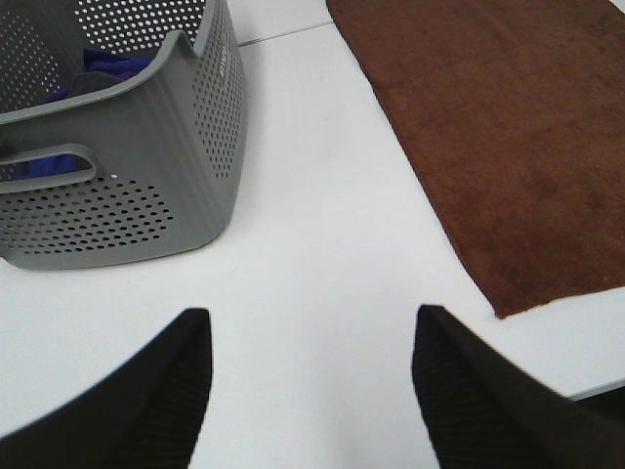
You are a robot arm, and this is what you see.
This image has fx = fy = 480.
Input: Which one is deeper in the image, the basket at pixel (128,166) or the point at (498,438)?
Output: The basket at pixel (128,166)
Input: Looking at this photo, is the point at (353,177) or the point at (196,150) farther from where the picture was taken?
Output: The point at (353,177)
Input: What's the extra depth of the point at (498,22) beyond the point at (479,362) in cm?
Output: 53.6 centimetres
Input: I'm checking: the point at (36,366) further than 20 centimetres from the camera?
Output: Yes
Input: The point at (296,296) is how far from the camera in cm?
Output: 41.4 centimetres
